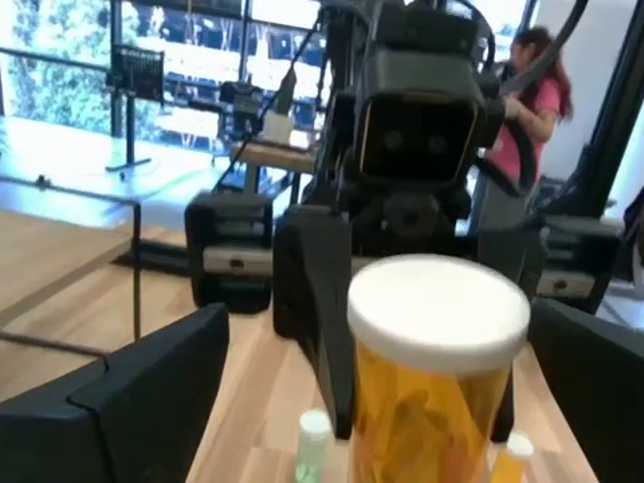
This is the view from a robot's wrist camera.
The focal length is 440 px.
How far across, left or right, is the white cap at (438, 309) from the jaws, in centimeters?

right 1.4

